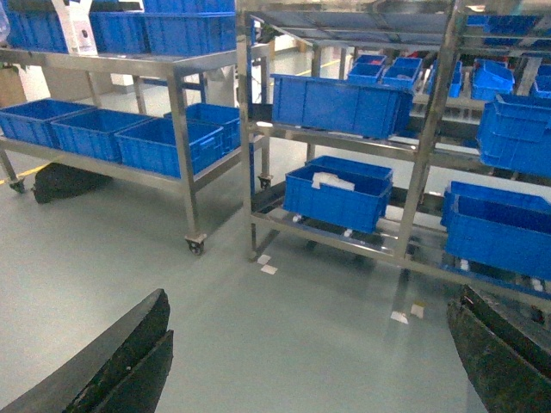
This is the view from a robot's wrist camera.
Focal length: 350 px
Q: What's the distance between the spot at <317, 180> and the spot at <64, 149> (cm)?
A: Approximately 139.4 centimetres.
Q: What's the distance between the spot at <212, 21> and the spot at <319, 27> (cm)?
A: Approximately 49.0 centimetres.
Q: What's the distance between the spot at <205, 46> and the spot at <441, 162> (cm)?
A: Approximately 109.2 centimetres.
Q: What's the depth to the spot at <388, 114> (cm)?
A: 114.2 centimetres.
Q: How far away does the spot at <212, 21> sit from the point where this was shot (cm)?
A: Roughly 148.1 centimetres.
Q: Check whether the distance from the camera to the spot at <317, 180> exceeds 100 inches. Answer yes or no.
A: No.
